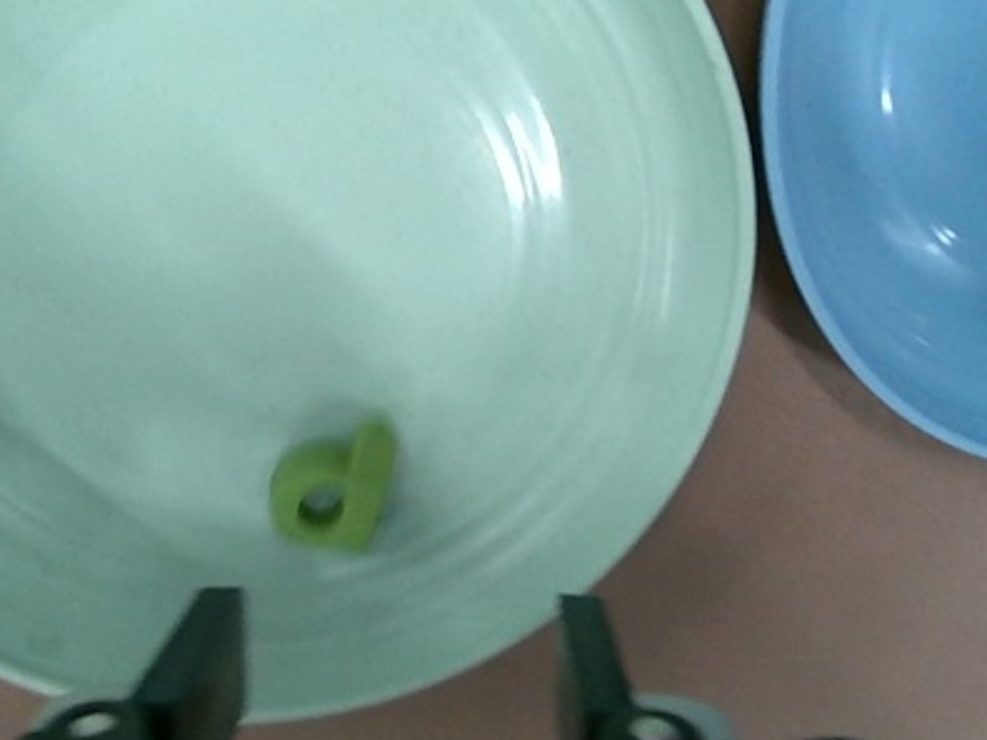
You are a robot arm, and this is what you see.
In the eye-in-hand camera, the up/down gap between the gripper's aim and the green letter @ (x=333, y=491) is 1.5 centimetres up.
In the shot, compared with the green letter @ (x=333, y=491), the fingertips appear lower.
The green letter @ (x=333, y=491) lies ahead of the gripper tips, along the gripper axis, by 5.7 centimetres.
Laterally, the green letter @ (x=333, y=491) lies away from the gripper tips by 1.9 centimetres to the left.
